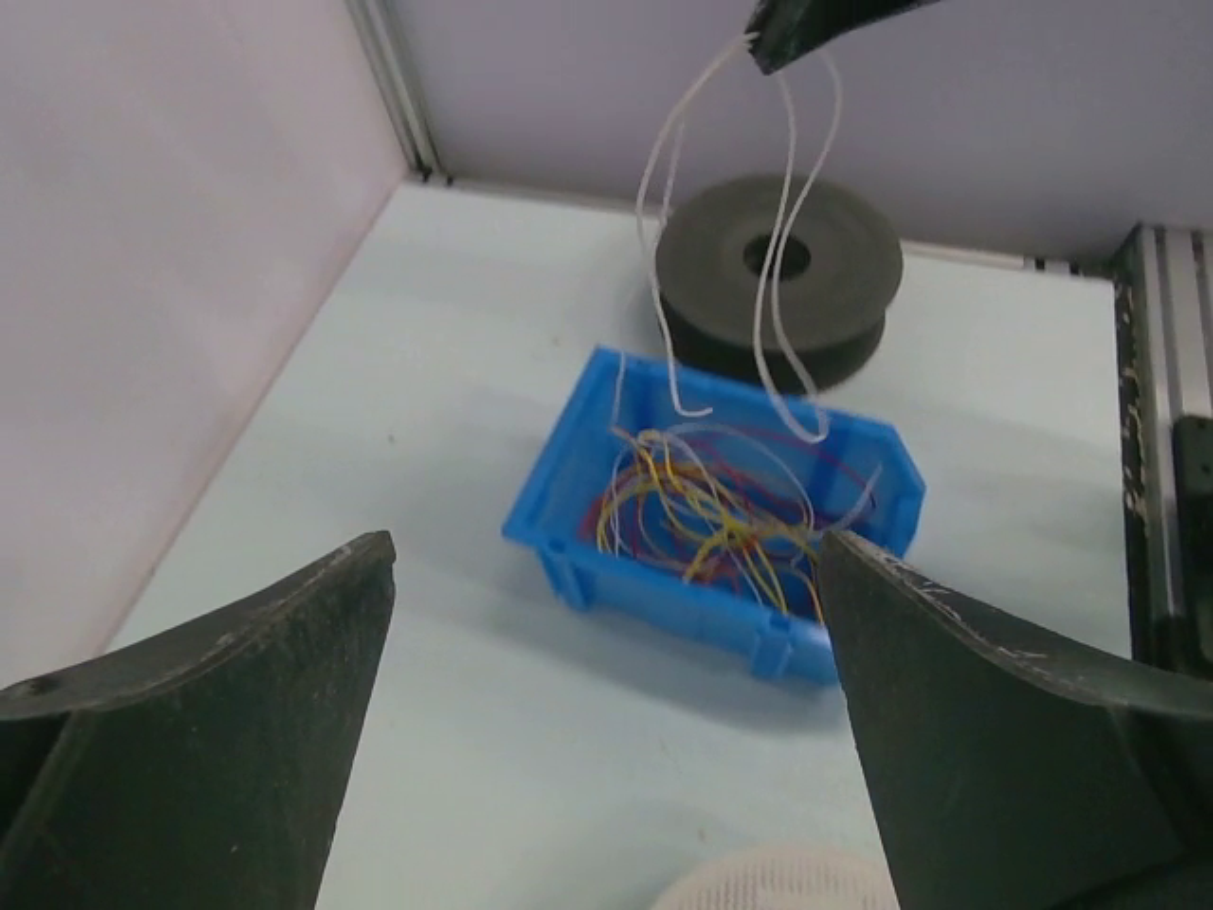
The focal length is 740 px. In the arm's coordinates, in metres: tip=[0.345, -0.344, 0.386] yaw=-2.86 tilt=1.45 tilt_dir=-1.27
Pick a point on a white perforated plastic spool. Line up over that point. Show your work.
White perforated plastic spool: at (768, 876)
Spot straight below the gripper: (671, 807)
Offset right in the picture ~ 0.051 m
Offset up in the picture ~ -0.042 m
Picture right, in the arm's axes = (cos(yaw), sin(yaw)) = (cos(-2.86), sin(-2.86)) = (-0.961, -0.278)
Picture up, in the arm's axes = (-sin(yaw), cos(yaw)) = (0.278, -0.961)
Move = offset right * picture right + offset up * picture up = 0.051 * (-0.961, -0.278) + (-0.042) * (0.278, -0.961) = (-0.061, 0.026) m
Goal = tip + move = (0.345, -0.344) + (-0.061, 0.026) = (0.284, -0.318) m
Distance to move = sqrt((-0.061)**2 + 0.026**2) = 0.066 m
Already lined up (within 0.02 m)? 0.066 >= 0.02, so no
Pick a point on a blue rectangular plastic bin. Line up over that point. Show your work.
Blue rectangular plastic bin: at (571, 474)
Spot straight below the gripper: (671, 807)
Offset right in the picture ~ -0.056 m
Offset up in the picture ~ 0.197 m
Picture right, in the arm's axes = (cos(yaw), sin(yaw)) = (cos(-2.86), sin(-2.86)) = (-0.961, -0.278)
Picture up, in the arm's axes = (-sin(yaw), cos(yaw)) = (0.278, -0.961)
Move = offset right * picture right + offset up * picture up = -0.056 * (-0.961, -0.278) + 0.197 * (0.278, -0.961) = (0.109, -0.174) m
Goal = tip + move = (0.345, -0.344) + (0.109, -0.174) = (0.454, -0.518) m
Distance to move = sqrt(0.109**2 + (-0.174)**2) = 0.205 m
Already lined up (within 0.02 m)? 0.205 >= 0.02, so no
